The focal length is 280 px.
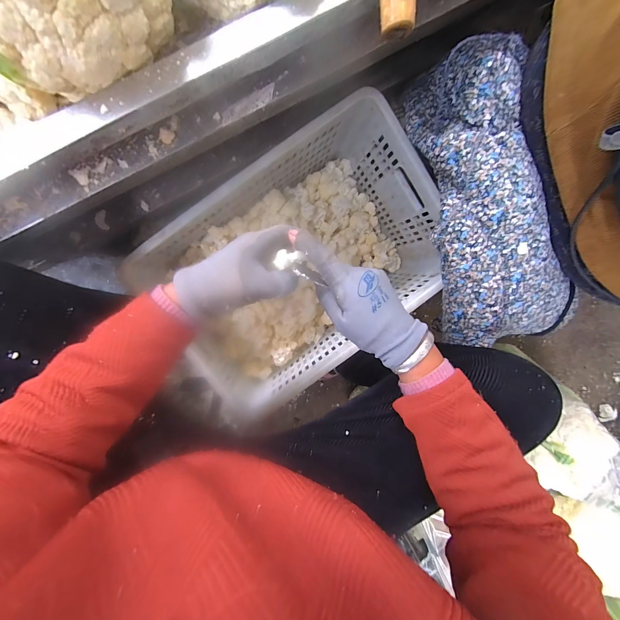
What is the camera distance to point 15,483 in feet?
0.607

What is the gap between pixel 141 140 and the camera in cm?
31.6

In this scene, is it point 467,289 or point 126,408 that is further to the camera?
point 467,289

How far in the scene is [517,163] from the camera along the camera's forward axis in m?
0.362

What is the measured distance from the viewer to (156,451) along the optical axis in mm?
330

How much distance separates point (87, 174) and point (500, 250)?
0.522 meters

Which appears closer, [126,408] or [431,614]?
[431,614]

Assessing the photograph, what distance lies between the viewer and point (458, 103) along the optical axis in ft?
1.268

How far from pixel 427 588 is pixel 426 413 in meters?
0.153

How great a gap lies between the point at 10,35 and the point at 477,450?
1.672 ft

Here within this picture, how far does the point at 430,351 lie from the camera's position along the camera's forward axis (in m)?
0.287

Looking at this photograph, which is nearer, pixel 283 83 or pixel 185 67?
pixel 185 67

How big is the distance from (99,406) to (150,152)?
27.6cm

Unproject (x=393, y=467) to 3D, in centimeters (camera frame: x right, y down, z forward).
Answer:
(10.5, 19.7, 34.6)

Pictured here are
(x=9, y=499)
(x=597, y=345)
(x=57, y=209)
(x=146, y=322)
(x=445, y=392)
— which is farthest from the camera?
(x=597, y=345)

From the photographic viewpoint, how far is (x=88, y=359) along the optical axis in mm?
236

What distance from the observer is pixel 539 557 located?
0.212 metres

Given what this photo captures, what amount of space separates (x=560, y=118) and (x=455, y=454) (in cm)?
38.0

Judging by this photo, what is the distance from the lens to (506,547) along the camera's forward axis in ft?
0.718

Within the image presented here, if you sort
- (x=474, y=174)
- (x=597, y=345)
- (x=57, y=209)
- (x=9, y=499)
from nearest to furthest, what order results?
(x=9, y=499) → (x=57, y=209) → (x=474, y=174) → (x=597, y=345)

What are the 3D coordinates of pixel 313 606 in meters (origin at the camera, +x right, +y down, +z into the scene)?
(0.002, 0.160, 0.150)

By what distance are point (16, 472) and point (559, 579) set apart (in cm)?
39.1

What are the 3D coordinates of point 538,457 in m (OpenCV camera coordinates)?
(0.364, 0.235, 0.442)
